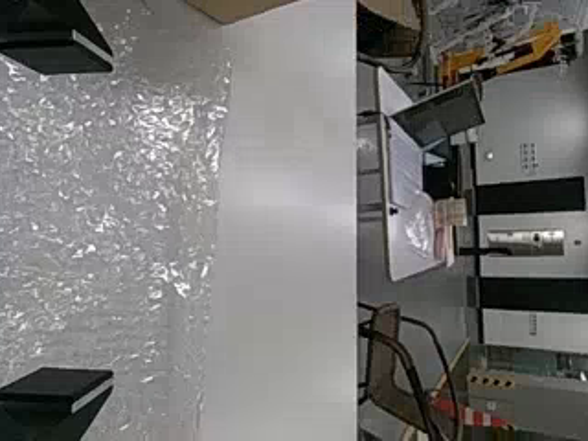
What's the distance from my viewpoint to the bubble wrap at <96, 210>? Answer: The bubble wrap at <96, 210> is at a depth of 0.23 m.
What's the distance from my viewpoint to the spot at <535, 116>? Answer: The spot at <535, 116> is at a depth of 8.63 m.
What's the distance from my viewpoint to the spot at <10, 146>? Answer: The spot at <10, 146> is at a depth of 0.20 m.
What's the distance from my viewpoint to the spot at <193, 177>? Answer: The spot at <193, 177> is at a depth of 0.30 m.
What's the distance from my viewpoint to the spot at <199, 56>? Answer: The spot at <199, 56> is at a depth of 0.31 m.
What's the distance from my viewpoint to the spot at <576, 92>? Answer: The spot at <576, 92> is at a depth of 8.22 m.
